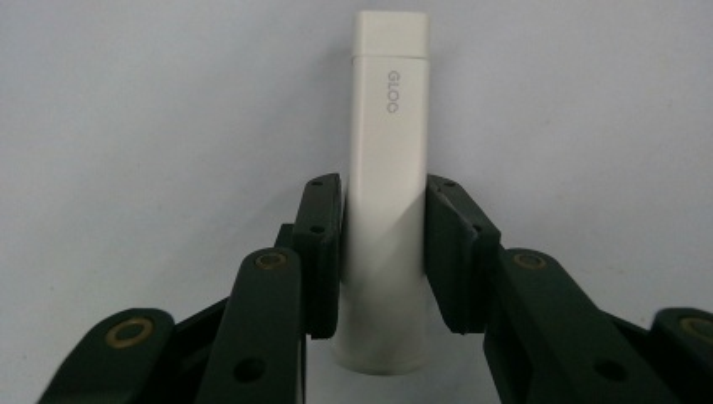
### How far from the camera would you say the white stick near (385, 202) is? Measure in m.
0.081 meters

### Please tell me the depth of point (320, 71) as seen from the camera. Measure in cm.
11.1 centimeters

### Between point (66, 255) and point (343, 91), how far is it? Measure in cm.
10.4 centimeters

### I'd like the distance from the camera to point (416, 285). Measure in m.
0.081 meters

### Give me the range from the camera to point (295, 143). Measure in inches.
4.4 inches

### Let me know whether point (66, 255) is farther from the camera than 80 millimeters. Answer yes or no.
yes

